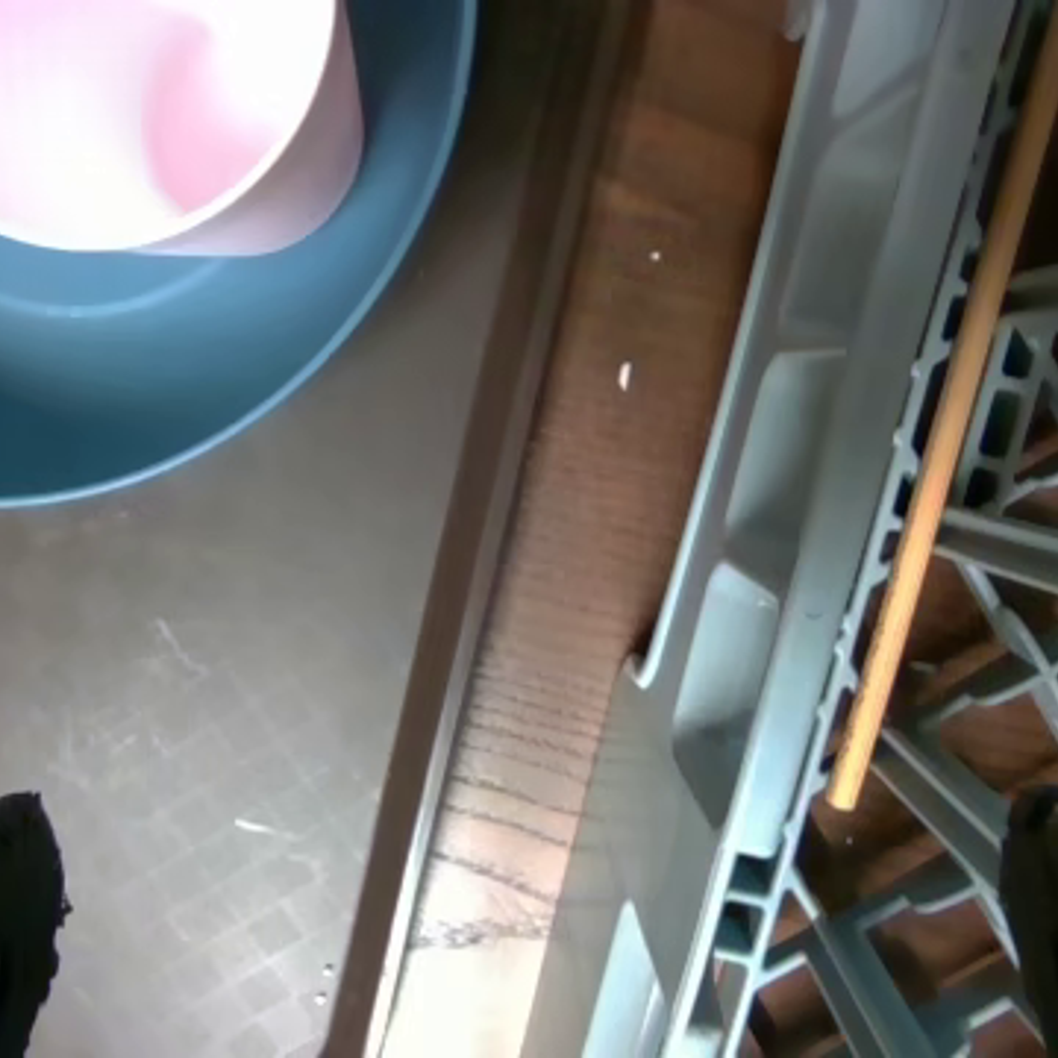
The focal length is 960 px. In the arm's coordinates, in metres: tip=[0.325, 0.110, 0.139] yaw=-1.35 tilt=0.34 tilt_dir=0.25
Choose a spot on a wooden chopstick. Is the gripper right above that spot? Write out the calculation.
Wooden chopstick: pixel (959, 398)
Going straight down, the gripper lands at: (518, 610)
Offset right in the image ≈ 0.098 m
Offset up in the image ≈ 0.053 m
Image right, in the arm's axes = (cos(yaw), sin(yaw)) = (cos(-1.35), sin(-1.35)) = (0.219, -0.976)
Image up, in the arm's axes = (-sin(yaw), cos(yaw)) = (0.976, 0.219)
Move = offset right × image right + offset up × image up = 0.098 × (0.219, -0.976) + 0.053 × (0.976, 0.219) = (0.073, -0.084) m
Target = tip + move = (0.325, 0.110) + (0.073, -0.084) = (0.398, 0.026) m
Distance to move = √(0.073² + (-0.084)²) = 0.111 m
Lined up (within 0.02 m)? 0.111 ≥ 0.02, so no
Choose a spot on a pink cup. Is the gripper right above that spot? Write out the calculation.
Pink cup: pixel (110, 121)
Going straight down, the gripper lands at: (518, 610)
Offset right in the image ≈ -0.087 m
Offset up in the image ≈ 0.111 m
Image right, in the arm's axes = (cos(yaw), sin(yaw)) = (cos(-1.35), sin(-1.35)) = (0.219, -0.976)
Image up, in the arm's axes = (-sin(yaw), cos(yaw)) = (0.976, 0.219)
Move = offset right × image right + offset up × image up = -0.087 × (0.219, -0.976) + 0.111 × (0.976, 0.219) = (0.089, 0.109) m
Target = tip + move = (0.325, 0.110) + (0.089, 0.109) = (0.414, 0.219) m
Distance to move = √(0.089² + 0.109²) = 0.141 m
Lined up (within 0.02 m)? 0.141 ≥ 0.02, so no
